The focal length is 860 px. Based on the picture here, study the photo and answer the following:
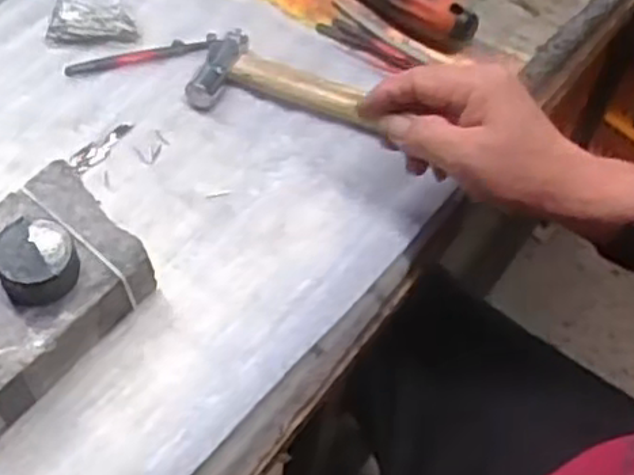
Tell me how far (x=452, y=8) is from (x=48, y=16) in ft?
0.873

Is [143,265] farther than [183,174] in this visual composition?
No

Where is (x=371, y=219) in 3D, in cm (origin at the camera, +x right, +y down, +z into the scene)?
(3.0, -1.0, 48.1)

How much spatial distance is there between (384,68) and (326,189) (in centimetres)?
10.8

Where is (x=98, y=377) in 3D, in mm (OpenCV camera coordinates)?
(-109, 70, 426)

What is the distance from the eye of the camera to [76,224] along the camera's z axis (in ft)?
1.432

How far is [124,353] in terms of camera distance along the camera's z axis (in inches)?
17.08

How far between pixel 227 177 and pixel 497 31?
0.715 ft

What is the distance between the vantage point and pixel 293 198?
499 mm

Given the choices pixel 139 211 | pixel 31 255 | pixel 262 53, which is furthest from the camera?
pixel 262 53

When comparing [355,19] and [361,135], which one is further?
[355,19]

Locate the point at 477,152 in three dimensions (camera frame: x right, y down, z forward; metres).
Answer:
(0.076, -0.040, 0.414)

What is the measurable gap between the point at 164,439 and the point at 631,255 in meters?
0.243

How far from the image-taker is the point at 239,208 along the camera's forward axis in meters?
0.494

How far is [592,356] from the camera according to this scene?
1.087m

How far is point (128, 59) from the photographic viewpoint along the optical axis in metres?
0.550

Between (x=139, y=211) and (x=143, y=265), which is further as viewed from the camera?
(x=139, y=211)

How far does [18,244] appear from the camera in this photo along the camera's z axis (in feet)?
1.325

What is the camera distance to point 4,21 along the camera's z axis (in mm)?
559

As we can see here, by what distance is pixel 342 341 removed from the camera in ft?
1.494

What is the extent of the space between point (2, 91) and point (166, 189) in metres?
0.129

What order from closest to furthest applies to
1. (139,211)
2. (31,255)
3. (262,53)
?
(31,255), (139,211), (262,53)

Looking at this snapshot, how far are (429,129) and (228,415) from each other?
0.561ft
